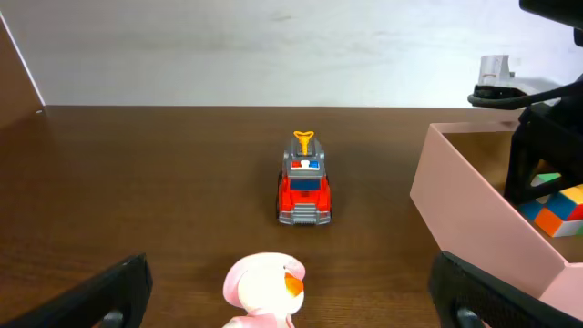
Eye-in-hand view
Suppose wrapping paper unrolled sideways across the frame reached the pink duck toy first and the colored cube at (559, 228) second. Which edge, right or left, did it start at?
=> left
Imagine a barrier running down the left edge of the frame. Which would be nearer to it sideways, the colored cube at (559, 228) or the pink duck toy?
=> the pink duck toy
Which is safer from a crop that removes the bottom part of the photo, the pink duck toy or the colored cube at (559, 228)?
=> the colored cube
